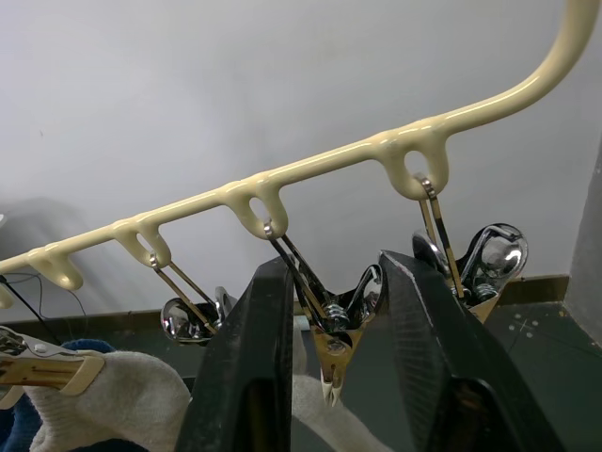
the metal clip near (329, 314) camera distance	4.7 inches
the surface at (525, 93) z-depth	3.4 inches
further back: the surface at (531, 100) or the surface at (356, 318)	The surface at (356, 318)
